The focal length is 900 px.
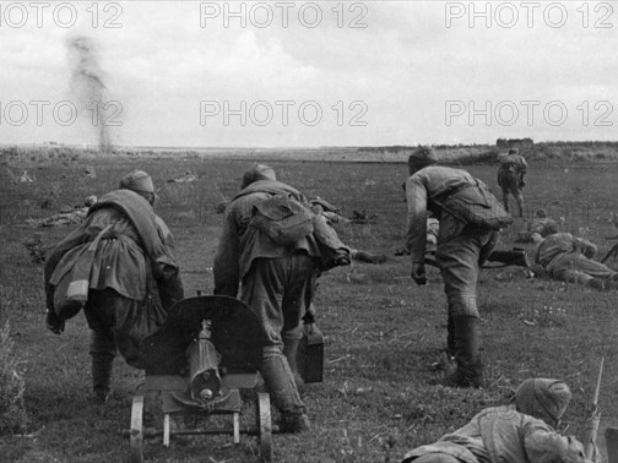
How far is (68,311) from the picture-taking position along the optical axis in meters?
7.32

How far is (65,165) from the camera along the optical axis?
43270 millimetres

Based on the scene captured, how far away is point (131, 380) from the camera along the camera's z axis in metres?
9.02

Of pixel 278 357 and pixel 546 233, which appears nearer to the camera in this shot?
pixel 278 357

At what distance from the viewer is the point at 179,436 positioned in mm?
7036

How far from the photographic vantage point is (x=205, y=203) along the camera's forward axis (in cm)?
2638

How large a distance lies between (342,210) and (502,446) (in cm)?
2057

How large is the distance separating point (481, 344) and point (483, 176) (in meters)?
27.3

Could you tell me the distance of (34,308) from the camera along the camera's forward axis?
1270cm

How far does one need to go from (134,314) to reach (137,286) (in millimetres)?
249

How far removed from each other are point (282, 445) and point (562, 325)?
583 cm

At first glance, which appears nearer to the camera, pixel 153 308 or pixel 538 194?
pixel 153 308

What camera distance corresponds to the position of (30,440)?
7.15 m

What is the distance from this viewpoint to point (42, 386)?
28.4 feet

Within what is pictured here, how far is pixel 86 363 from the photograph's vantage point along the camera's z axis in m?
9.73

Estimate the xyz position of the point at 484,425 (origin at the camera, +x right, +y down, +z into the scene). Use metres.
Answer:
(0.95, 1.05, 4.88)

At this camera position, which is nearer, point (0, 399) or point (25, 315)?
point (0, 399)

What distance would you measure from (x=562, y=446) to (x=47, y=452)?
4.09m

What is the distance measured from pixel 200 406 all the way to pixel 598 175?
1305 inches

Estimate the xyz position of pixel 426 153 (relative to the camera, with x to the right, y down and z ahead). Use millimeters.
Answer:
(1247, -829, 9603)

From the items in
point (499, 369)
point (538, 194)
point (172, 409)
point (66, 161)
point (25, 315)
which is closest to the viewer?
point (172, 409)

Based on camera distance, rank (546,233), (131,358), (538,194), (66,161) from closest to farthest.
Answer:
(131,358), (546,233), (538,194), (66,161)

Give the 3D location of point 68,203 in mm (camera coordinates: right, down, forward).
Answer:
(-6794, -778, 25554)
